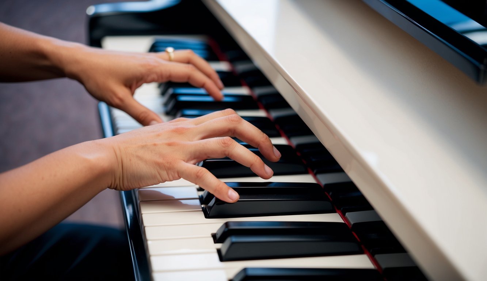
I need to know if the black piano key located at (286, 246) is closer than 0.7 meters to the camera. yes
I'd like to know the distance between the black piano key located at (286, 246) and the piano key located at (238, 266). 0.036 meters
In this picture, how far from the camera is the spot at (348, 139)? 0.420 meters
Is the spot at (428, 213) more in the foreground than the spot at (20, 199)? yes
